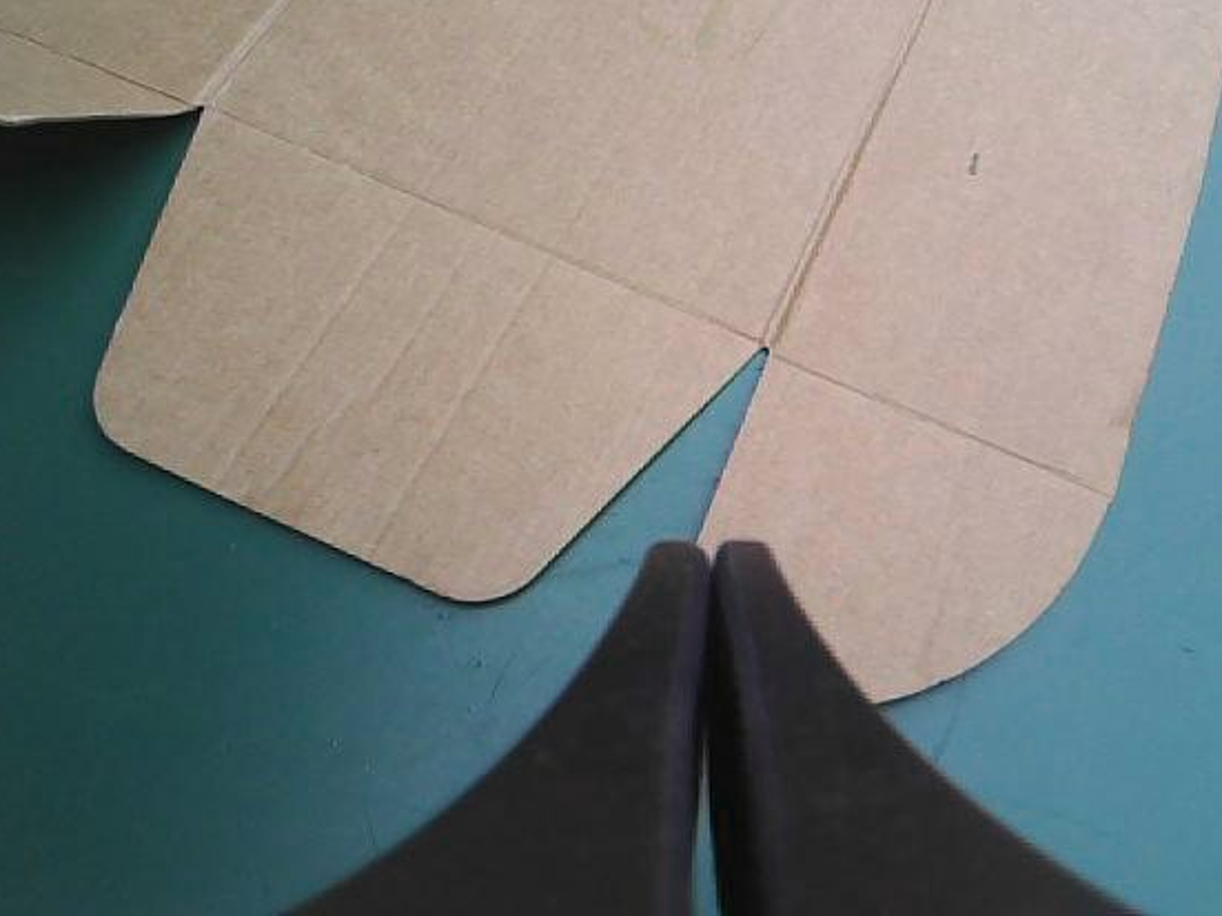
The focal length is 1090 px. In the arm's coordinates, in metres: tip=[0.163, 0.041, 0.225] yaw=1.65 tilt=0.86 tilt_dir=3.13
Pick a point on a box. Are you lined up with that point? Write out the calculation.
Box: pixel (657, 118)
Spot straight below the gripper: (630, 758)
Error right in the picture ≈ -0.001 m
Error up in the picture ≈ 0.167 m
Picture right, in the arm's axes = (cos(yaw), sin(yaw)) = (cos(1.65), sin(1.65)) = (-0.079, 0.997)
Picture up, in the arm's axes = (-sin(yaw), cos(yaw)) = (-0.997, -0.079)
Move = error right * picture right + error up * picture up = -0.001 * (-0.079, 0.997) + 0.167 * (-0.997, -0.079) = (-0.166, -0.014) m
New position = tip + move = (0.163, 0.041) + (-0.166, -0.014) = (-0.003, 0.027) m
Length of the move = sqrt((-0.166)^2 + (-0.014)^2) = 0.167 m
Lined up (within 0.02 m)? 0.167 >= 0.02, so no
